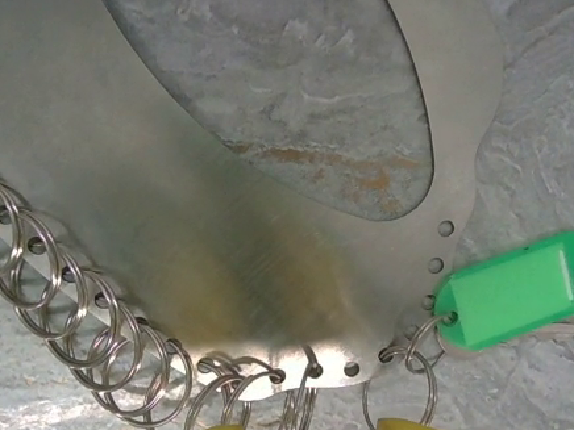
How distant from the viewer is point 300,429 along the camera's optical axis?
0.438 ft

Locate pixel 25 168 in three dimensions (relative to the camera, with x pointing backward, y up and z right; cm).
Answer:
(-11.9, 1.0, -5.9)

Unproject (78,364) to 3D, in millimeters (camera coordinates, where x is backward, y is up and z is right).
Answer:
(-124, -37, -51)

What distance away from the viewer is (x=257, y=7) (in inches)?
4.60

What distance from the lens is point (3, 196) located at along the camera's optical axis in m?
0.119

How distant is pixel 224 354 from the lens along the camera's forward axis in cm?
12.9

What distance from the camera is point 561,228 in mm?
130

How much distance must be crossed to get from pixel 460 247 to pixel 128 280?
0.083 metres

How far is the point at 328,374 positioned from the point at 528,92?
3.38 inches

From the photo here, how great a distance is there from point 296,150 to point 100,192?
46 millimetres

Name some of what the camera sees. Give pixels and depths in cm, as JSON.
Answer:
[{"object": "shiny metal plate", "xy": [213, 239], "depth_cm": 12.4}, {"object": "green-tagged key", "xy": [523, 289], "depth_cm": 12.8}]

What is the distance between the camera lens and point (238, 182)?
0.402 feet

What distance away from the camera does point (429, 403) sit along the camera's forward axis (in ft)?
0.443

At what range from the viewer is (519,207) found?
0.421 feet
